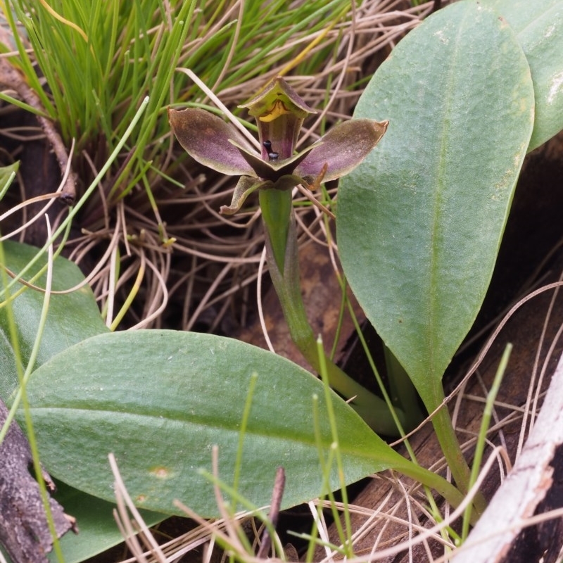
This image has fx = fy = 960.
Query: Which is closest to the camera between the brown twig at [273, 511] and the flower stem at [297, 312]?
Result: brown twig
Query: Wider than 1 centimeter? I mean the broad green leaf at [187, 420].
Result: Yes
